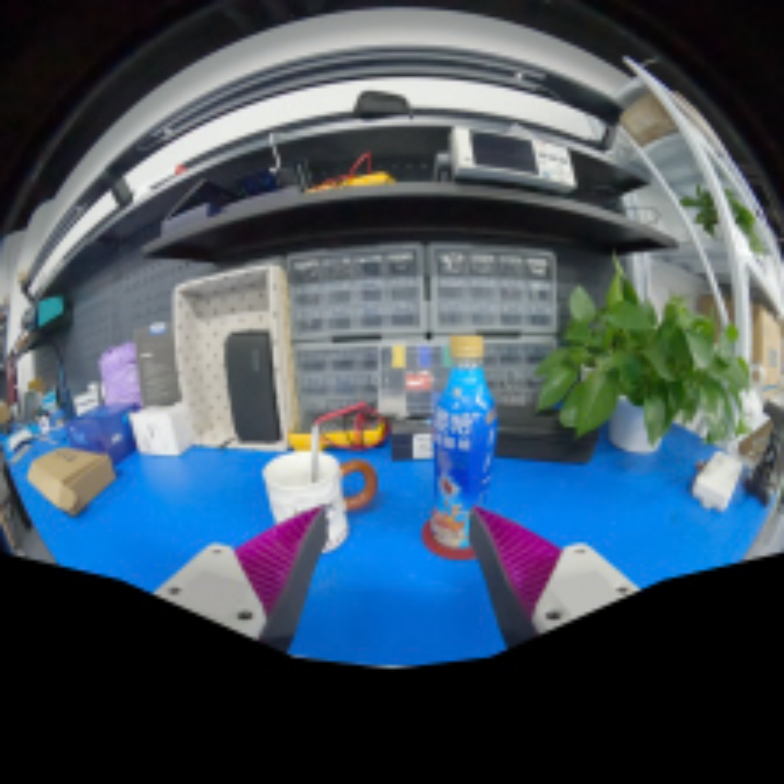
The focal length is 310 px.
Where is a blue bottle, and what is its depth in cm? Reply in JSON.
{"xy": [463, 421], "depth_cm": 25.0}
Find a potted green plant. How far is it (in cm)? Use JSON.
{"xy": [631, 365], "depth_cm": 33.6}
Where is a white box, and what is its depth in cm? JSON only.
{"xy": [155, 428], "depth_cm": 49.4}
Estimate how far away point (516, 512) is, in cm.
34.8
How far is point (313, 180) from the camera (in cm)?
66.9
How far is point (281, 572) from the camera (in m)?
0.088
